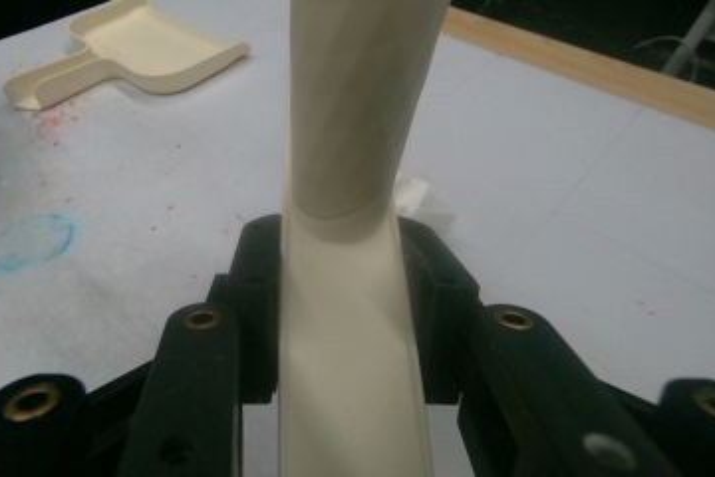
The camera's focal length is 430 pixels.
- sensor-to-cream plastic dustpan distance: 0.427 m.
